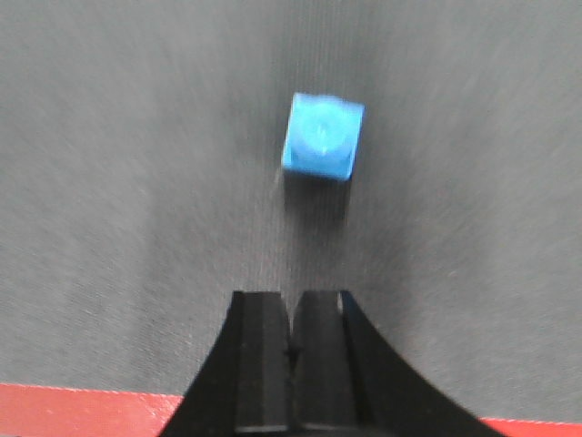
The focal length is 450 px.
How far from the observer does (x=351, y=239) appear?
236 mm

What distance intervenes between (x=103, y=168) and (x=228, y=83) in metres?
0.08

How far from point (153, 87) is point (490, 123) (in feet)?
0.57

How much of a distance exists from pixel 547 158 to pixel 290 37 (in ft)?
0.47

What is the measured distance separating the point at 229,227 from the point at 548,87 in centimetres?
17.7

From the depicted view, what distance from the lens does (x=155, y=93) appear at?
0.24m

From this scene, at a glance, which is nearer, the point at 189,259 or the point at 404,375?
the point at 404,375

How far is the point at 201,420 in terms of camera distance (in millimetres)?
71

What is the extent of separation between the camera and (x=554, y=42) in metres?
0.23

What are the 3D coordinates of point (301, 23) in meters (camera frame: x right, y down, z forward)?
(0.006, -0.094, 0.237)

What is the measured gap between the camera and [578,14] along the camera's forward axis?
230 mm

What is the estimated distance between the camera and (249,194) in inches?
9.33

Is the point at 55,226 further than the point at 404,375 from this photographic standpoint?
Yes

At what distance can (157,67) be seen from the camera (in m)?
0.24

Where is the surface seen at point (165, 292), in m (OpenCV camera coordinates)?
(-0.065, 0.047, 0.236)

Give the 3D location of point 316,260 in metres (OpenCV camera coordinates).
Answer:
(0.014, 0.030, 0.236)

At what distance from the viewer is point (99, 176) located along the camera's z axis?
9.39 inches

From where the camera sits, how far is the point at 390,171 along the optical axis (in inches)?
9.26

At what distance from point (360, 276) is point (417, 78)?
10.7cm

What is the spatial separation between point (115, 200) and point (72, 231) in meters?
0.03

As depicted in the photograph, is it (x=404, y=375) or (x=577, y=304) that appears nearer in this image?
(x=404, y=375)
